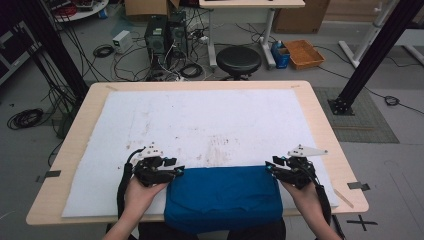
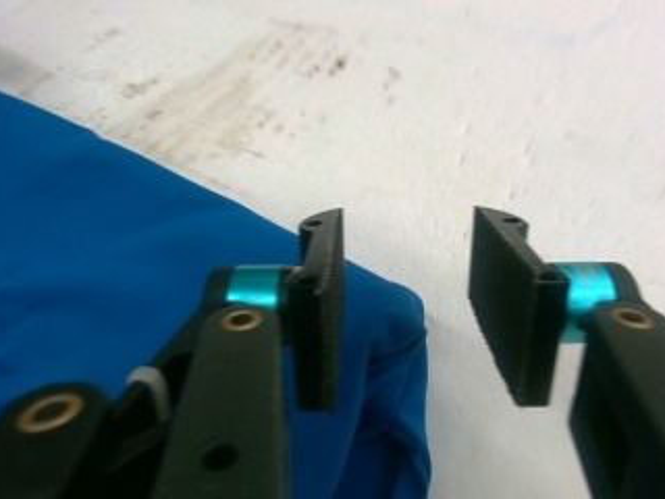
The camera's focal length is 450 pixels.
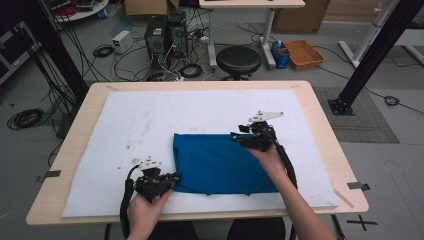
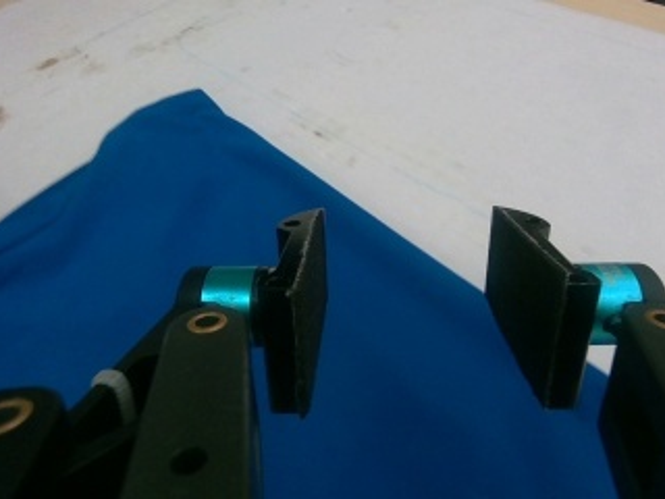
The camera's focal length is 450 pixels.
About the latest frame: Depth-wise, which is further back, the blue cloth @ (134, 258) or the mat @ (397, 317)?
the blue cloth
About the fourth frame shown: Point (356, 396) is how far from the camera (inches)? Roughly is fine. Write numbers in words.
six inches
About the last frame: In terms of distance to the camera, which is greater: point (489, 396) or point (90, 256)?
point (90, 256)
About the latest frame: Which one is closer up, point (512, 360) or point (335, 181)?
point (512, 360)
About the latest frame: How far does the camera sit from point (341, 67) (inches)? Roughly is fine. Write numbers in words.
twelve inches
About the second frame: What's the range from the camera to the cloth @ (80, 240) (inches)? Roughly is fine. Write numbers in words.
eight inches
